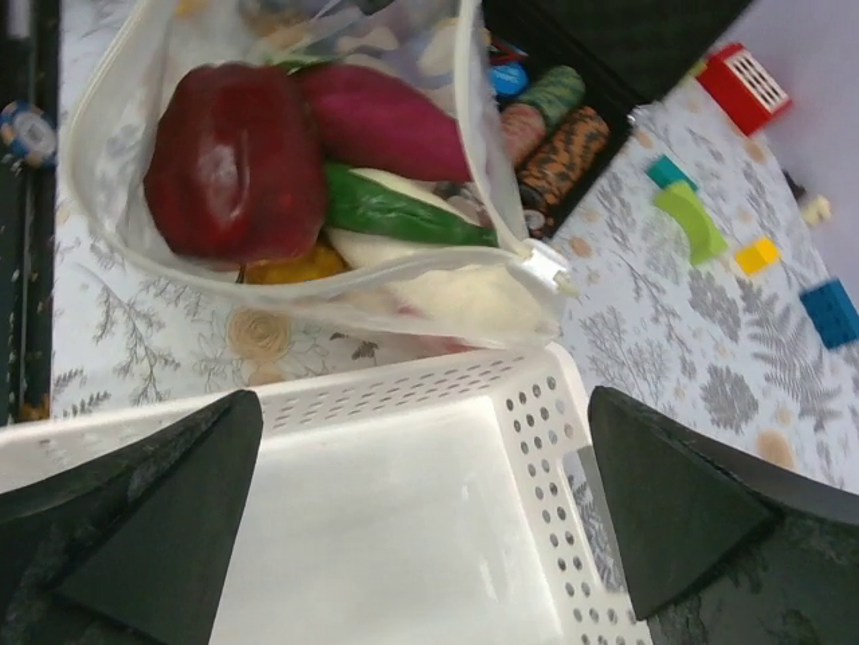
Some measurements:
If the picture were mirrored horizontally, on which side of the long green pepper near (403, 215) would the dark-red bulb show up, right or left? Answer: Right.
In a left-right flipped copy of this picture, which side would the dark-red bulb be on relative to the long green pepper near (403, 215), right or left? Answer: Right.
